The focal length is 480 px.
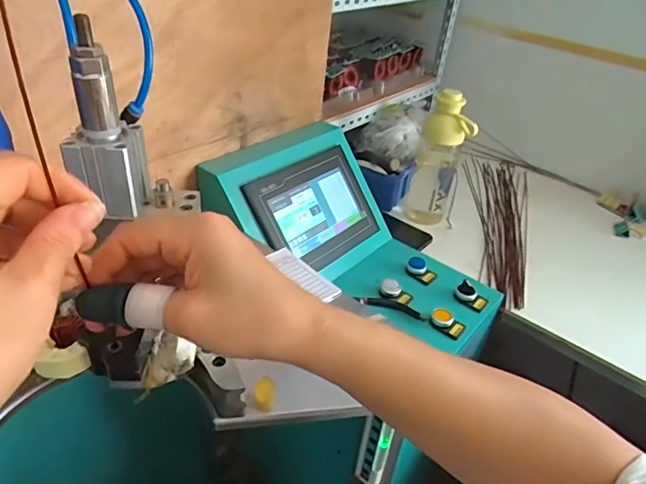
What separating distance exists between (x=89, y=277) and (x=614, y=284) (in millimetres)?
1115

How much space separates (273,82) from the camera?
0.67 metres

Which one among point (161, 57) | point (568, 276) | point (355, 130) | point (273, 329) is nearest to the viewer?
point (273, 329)

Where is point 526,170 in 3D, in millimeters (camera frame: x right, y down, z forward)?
(481, -168, 1139)

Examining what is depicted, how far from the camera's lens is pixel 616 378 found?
65.8 centimetres

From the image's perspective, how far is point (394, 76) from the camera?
105.9cm

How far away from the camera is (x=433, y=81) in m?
1.10

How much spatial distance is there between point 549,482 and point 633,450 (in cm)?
5.6

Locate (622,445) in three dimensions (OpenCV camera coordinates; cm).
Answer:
(18.6, 12.6, 29.9)

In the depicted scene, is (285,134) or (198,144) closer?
(198,144)

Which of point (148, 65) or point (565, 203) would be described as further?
point (565, 203)

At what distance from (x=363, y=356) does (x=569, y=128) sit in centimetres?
107.8

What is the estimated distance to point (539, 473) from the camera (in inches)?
11.53

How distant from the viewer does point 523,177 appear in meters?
1.11

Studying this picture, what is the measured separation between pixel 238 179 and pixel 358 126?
1.289 ft

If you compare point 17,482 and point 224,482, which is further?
point 224,482

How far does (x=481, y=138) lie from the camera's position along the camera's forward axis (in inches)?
47.34

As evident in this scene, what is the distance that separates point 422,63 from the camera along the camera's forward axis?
1.15m

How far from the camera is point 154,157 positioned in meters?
0.56

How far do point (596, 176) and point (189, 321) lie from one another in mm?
1157

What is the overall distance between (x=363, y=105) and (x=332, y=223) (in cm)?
34.2

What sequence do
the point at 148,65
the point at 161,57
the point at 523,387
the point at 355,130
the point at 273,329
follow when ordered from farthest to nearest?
the point at 355,130
the point at 161,57
the point at 148,65
the point at 523,387
the point at 273,329

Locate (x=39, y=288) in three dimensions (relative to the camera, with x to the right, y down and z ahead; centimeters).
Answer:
(-10.8, 1.8, 18.4)
